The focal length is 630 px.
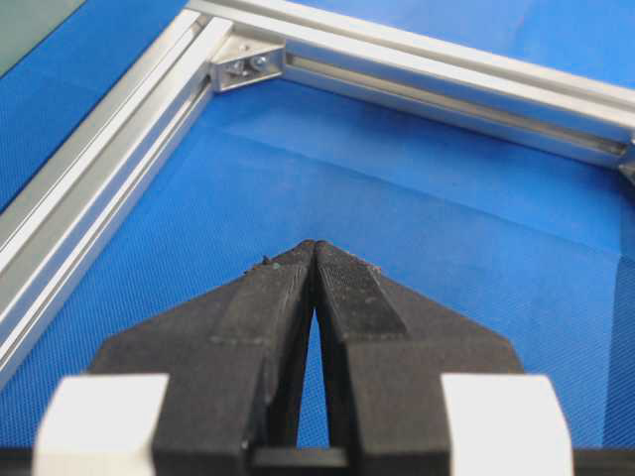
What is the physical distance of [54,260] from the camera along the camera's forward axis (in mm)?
238

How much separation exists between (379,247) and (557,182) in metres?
0.097

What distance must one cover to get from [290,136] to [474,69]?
94 mm

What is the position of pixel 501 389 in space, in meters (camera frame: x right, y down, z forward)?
(0.021, 0.017, 0.067)

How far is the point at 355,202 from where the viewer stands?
0.288m

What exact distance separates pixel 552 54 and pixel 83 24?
10.63 inches

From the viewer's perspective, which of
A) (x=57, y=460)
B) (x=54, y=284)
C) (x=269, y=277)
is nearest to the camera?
(x=57, y=460)

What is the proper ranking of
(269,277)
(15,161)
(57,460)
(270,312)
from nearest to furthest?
1. (57,460)
2. (270,312)
3. (269,277)
4. (15,161)

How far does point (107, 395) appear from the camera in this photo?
0.067 metres

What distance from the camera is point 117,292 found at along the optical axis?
0.253 metres

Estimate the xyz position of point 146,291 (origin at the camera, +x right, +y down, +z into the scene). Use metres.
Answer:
(-0.064, 0.023, 0.254)

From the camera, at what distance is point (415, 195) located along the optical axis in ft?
0.957

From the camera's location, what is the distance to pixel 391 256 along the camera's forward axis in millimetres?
270

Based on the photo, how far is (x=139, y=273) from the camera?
0.259 metres

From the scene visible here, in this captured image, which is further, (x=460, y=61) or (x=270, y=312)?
(x=460, y=61)

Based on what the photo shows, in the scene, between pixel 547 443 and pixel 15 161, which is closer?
pixel 547 443

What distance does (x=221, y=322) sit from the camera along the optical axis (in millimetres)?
86

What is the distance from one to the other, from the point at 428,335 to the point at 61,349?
193mm

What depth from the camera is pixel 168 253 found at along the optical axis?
0.872 ft

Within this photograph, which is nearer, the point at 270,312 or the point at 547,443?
the point at 547,443

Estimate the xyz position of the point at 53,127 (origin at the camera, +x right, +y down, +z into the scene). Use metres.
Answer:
(-0.123, -0.052, 0.307)

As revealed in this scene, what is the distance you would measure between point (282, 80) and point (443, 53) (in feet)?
0.281

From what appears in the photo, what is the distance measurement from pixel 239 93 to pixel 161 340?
26.8 centimetres
